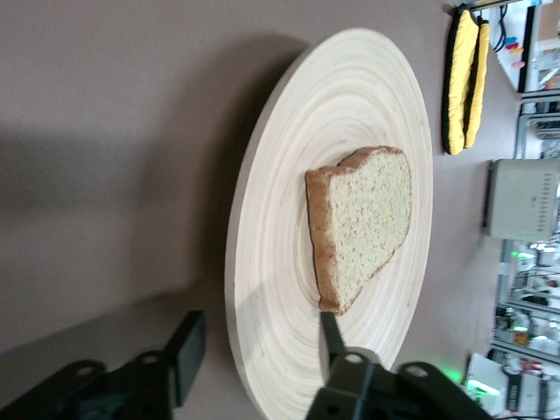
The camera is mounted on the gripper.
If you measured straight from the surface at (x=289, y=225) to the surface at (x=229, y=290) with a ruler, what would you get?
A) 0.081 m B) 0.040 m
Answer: A)
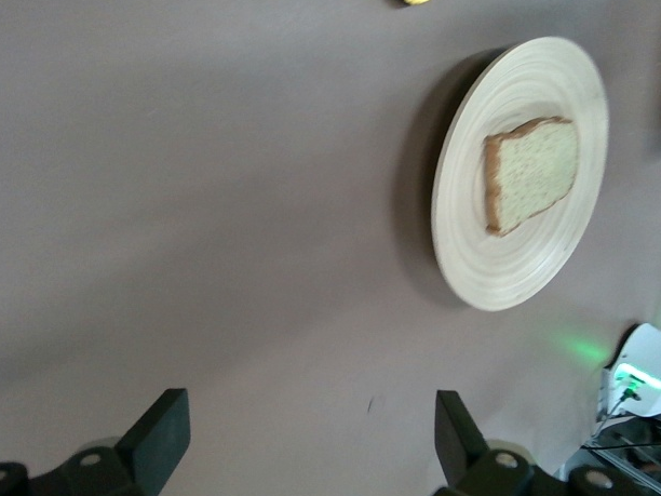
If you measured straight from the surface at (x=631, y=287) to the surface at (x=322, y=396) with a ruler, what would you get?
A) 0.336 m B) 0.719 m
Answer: B)
